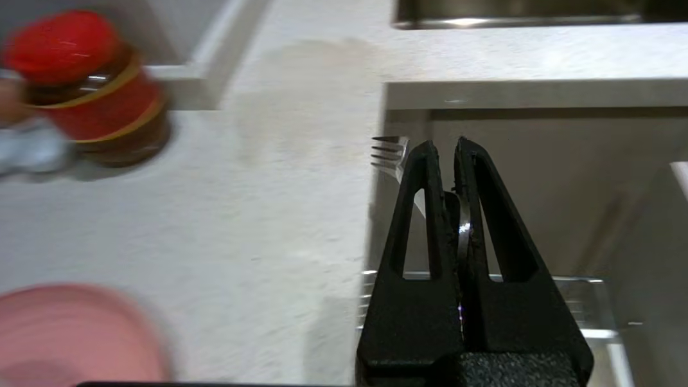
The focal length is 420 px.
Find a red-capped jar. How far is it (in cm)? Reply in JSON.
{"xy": [92, 90], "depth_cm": 33.4}
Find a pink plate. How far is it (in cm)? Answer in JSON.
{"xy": [75, 337], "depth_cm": 27.7}
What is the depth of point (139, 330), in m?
0.26
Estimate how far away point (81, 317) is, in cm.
28.1
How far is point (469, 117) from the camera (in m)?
0.50
